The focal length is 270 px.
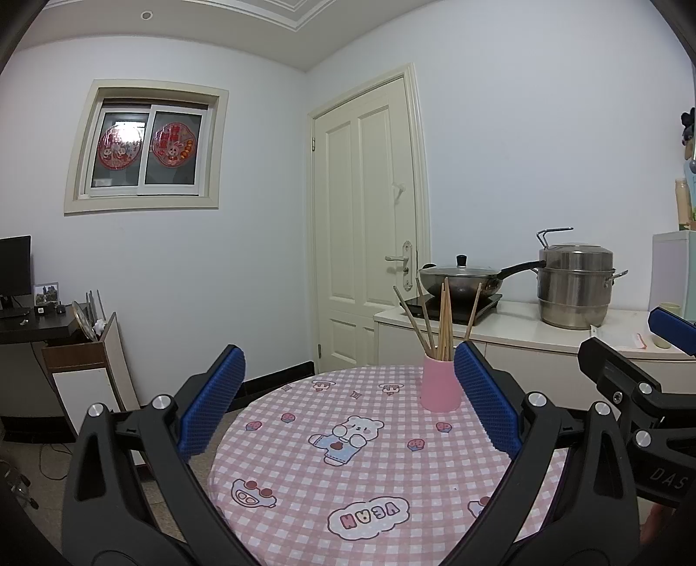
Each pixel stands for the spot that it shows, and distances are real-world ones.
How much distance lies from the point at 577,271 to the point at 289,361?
1863 millimetres

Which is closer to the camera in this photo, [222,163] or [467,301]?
[467,301]

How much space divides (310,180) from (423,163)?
0.929 m

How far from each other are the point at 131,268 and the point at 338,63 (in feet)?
6.461

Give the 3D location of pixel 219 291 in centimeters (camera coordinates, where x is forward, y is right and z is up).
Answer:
(153.2, -81.1, -14.0)

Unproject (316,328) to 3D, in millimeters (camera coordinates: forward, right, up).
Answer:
(1968, -258, -447)

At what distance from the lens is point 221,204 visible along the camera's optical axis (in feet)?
4.967

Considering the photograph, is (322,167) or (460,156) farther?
(322,167)

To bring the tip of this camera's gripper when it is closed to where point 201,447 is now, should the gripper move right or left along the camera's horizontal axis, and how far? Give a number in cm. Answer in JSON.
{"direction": "left", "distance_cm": 5.0}

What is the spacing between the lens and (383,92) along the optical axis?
53.72 inches

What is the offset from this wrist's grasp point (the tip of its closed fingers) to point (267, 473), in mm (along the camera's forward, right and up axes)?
(147, -114, -247)

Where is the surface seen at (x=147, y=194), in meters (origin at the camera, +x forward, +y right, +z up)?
(1.235, -1.221, 0.444)

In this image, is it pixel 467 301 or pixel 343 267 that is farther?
pixel 343 267

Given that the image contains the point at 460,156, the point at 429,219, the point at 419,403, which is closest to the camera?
the point at 419,403

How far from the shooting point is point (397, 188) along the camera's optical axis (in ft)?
4.491

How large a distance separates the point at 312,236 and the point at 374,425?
5.327 ft

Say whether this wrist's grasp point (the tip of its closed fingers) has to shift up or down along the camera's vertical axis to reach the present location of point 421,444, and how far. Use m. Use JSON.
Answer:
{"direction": "down", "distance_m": 0.235}

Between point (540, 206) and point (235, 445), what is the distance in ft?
3.979

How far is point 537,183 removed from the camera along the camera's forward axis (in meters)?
0.867

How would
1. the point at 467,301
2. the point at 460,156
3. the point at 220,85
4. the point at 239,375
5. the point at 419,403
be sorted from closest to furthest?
the point at 239,375 < the point at 419,403 < the point at 467,301 < the point at 460,156 < the point at 220,85

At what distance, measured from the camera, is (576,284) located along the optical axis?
558 millimetres

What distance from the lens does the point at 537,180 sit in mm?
864

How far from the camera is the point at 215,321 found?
1.508 meters

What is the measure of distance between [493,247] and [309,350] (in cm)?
153.8

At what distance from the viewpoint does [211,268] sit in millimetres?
1492

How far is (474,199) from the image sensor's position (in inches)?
42.55

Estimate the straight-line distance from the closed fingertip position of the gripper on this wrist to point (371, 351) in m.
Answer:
1.543
